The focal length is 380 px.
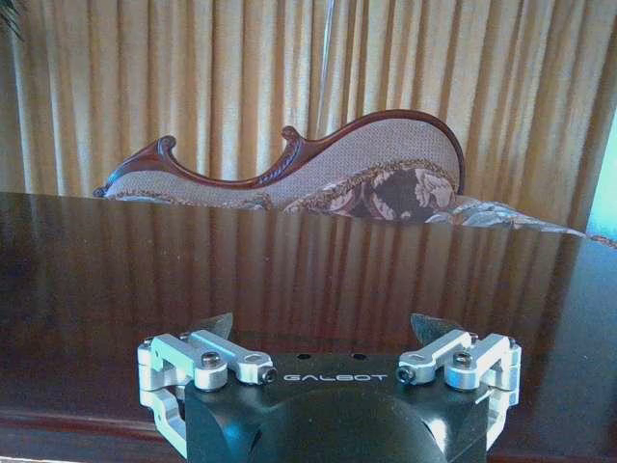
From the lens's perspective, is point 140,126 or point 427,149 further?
point 140,126

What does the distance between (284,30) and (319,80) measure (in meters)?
0.329

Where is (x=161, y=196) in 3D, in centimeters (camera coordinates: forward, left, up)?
(156.1, 59.2, 15.6)

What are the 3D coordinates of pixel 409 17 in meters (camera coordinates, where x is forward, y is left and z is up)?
(2.072, -0.582, 1.198)

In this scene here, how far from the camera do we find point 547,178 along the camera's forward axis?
2.235m

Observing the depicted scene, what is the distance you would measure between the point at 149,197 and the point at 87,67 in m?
1.176

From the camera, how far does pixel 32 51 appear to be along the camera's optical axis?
2.120m

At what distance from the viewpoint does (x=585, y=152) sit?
2.154m

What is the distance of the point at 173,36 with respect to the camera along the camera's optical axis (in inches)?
82.26

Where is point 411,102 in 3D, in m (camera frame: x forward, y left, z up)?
(2.178, -0.621, 0.761)

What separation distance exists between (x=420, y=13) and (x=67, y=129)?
7.023 feet

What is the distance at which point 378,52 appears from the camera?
6.937 feet

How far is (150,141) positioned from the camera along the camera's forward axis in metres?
2.226

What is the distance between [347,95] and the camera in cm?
214.9

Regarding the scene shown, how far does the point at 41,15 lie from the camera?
207.6 cm

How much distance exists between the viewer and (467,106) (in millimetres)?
2150

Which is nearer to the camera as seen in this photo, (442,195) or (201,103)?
(442,195)

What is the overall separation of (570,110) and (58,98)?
296.7 cm

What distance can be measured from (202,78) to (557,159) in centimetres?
212.7

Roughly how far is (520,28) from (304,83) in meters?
1.230

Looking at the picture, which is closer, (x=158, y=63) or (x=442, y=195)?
(x=442, y=195)
